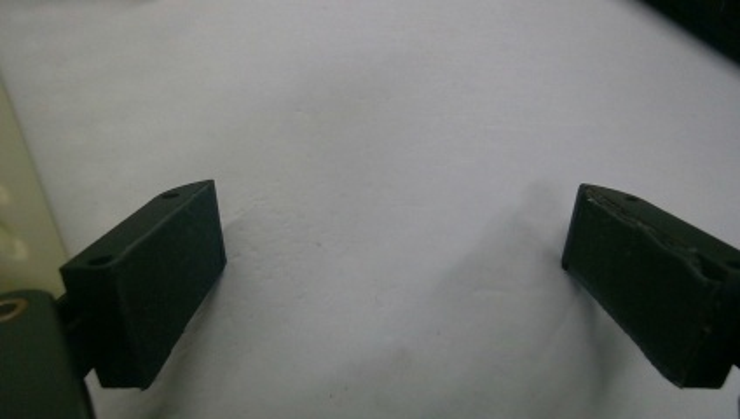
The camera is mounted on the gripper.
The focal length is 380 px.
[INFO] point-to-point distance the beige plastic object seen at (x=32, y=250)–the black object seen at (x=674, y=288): 5.0 in
